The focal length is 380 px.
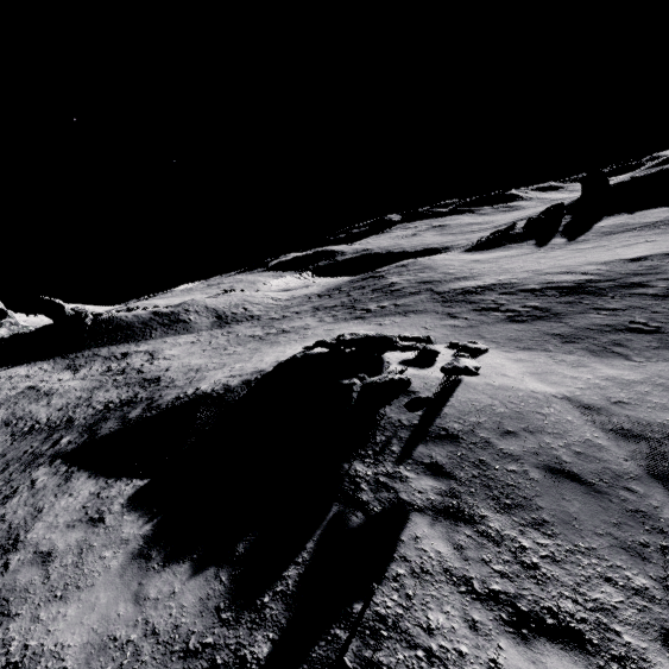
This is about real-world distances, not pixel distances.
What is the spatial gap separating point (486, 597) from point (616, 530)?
269 cm

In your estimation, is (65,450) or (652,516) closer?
(652,516)

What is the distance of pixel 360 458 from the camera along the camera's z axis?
849 cm

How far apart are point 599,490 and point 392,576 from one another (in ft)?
14.0

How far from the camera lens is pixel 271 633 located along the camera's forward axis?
5.32 metres

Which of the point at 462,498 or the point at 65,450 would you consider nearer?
the point at 462,498

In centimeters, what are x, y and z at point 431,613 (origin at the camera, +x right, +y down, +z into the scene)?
(133, 379, 520)

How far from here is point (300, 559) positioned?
6309 millimetres

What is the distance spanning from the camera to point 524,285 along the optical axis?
63.7 ft

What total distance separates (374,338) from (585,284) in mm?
11800

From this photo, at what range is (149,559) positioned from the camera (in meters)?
7.34

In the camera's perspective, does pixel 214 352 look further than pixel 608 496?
Yes

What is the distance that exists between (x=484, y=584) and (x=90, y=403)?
20434 mm

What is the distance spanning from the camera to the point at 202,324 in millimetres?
34189

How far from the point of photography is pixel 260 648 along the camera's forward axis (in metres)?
5.18

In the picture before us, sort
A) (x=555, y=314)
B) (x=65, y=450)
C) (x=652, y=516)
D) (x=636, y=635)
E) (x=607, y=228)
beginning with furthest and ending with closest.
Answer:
(x=607, y=228) > (x=555, y=314) > (x=65, y=450) > (x=652, y=516) > (x=636, y=635)

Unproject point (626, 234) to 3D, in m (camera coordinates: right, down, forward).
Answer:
(22.59, -7.73, 28.47)

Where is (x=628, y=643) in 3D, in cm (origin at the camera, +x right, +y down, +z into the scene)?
(368, 387, 471)

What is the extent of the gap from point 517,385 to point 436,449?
335 cm

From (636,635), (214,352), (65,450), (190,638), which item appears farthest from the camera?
(214,352)

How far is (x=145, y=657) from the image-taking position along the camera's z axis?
5508mm

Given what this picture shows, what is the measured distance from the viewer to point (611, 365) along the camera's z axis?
10.5 metres

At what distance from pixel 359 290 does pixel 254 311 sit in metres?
10.4
